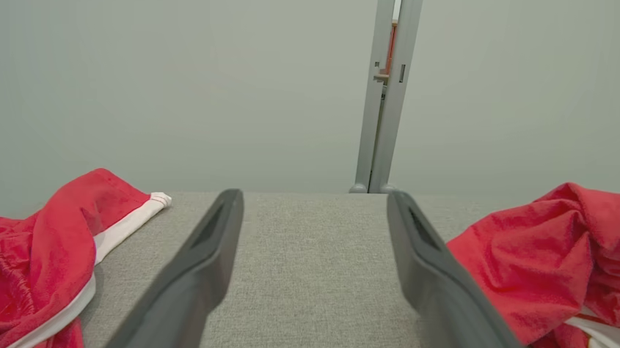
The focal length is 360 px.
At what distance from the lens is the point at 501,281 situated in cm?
24.3

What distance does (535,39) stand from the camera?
69.3 centimetres

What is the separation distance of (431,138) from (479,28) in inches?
8.74

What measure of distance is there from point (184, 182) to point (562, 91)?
0.81 m

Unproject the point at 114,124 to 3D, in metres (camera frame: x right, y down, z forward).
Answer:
(-0.380, -0.097, 0.689)

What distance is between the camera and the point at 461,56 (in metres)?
0.69

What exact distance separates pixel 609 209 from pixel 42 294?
371 mm

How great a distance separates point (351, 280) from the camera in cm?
31.1

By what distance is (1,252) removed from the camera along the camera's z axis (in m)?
0.25

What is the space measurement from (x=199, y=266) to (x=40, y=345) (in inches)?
7.93

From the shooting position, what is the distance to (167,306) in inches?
2.66

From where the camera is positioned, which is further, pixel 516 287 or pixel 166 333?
pixel 516 287

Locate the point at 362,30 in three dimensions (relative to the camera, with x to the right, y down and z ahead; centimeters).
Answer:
(9.6, -26.3, 66.2)

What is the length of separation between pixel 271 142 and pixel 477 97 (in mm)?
424

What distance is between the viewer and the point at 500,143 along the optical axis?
778 mm

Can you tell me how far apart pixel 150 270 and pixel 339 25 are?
0.53m

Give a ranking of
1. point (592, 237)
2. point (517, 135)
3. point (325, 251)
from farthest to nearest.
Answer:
point (517, 135) → point (325, 251) → point (592, 237)

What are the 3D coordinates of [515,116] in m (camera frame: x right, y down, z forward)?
(0.427, -0.121, 0.753)

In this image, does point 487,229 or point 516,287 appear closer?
point 516,287

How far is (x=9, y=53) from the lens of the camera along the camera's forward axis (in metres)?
0.62

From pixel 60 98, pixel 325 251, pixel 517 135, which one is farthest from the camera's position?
pixel 517 135

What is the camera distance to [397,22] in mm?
669

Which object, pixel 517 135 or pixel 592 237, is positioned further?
pixel 517 135
